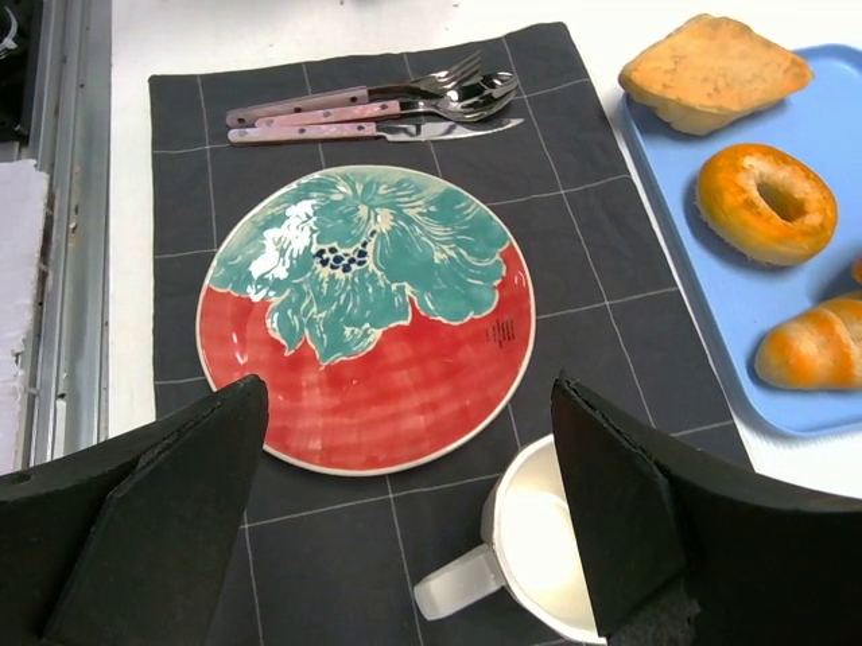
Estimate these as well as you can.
how far the white mug located at 539,540 from gripper fingers
Answer:
Close to 19.4 centimetres.
How long is a straight line from the fingertips to the bread located at 815,343?
Answer:
That's about 30.6 centimetres.
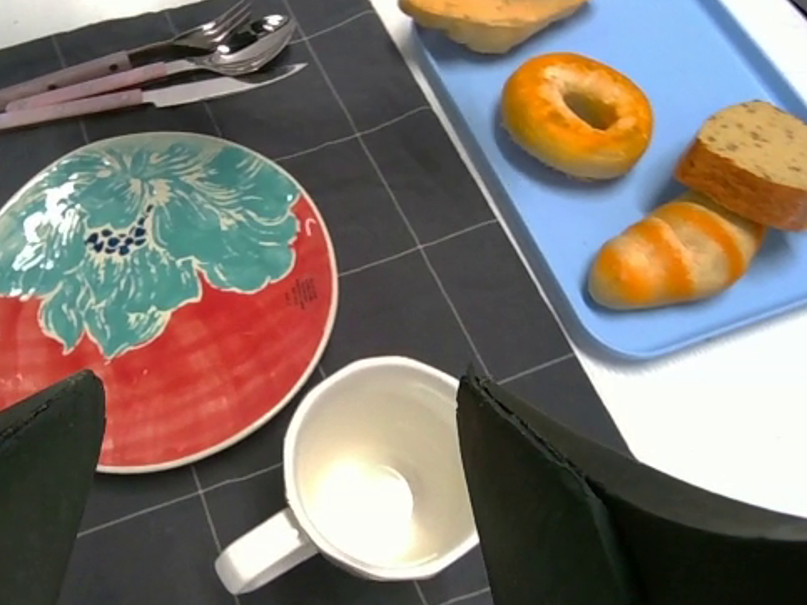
how far the mug located at 378,482 from gripper fingers
Answer:
Close to 20.0 centimetres.
How long is a straight line from the fingertips to the plate located at 149,264?
Answer:
That's about 27.1 centimetres.
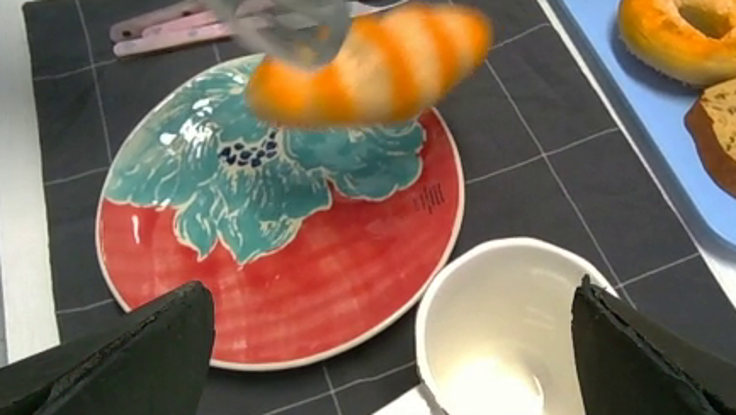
how far the plate located at 303,250 from gripper fingers
Answer:
Close to 25.2 centimetres.
How long is a straight line from the fingertips to the bread located at 371,63?
Answer:
That's about 20.5 centimetres.
